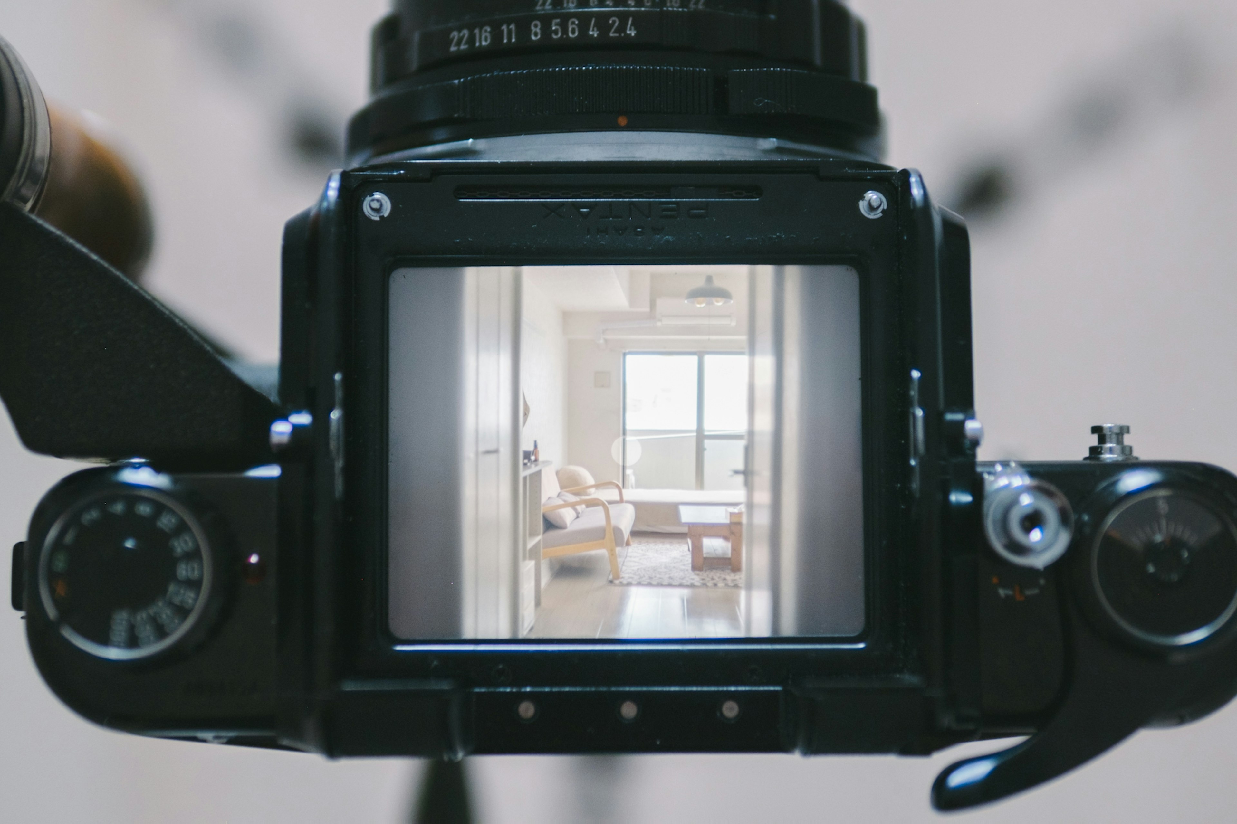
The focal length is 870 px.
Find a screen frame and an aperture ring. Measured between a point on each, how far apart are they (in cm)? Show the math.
Screen frame: pixel (725, 220), depth ~ 12.7 cm
Aperture ring: pixel (620, 99), depth ~ 13.9 cm
Offset in the image plane ~ 2.7 cm
Depth offset = 13.9 - 12.7 = 1.2 cm
Total distance = sqrt(offset in the image plane**2 + depth offset**2) = sqrt(2.7**2 + 1.2**2) = 3.0 cm
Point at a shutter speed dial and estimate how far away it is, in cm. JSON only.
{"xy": [130, 572], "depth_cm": 11.6}
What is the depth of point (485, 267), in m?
0.129
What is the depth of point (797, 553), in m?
0.130
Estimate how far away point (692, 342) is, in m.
0.129
